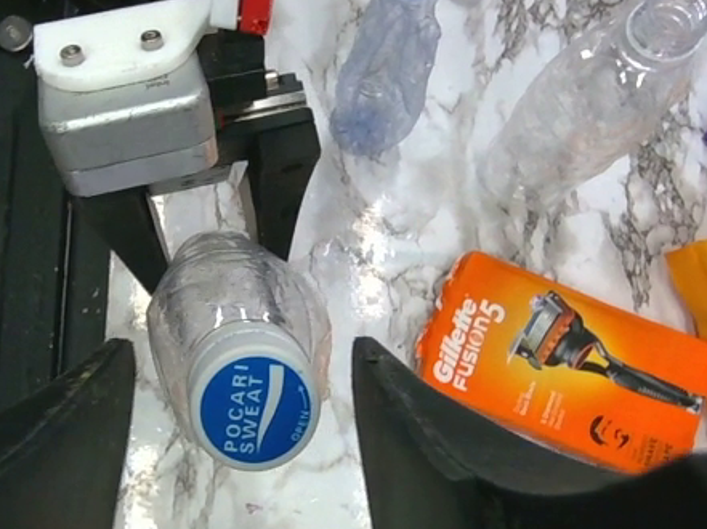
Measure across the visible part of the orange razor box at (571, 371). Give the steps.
Physical span ≈ 18.1 cm
Opposite edges: (434, 317), (698, 421)
Apparent span = √((698 - 434)² + (421 - 317)²) = 284 px
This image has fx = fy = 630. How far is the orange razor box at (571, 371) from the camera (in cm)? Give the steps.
Distance = focal length × physical span / apparent span = 630 × 18.1 / 284 = 40.2 cm
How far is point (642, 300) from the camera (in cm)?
44.0
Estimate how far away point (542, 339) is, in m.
0.418
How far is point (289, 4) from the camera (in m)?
0.490
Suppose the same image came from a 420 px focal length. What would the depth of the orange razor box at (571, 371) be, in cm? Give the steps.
Distance = focal length × physical span / apparent span = 420 × 18.1 / 284 = 26.8 cm
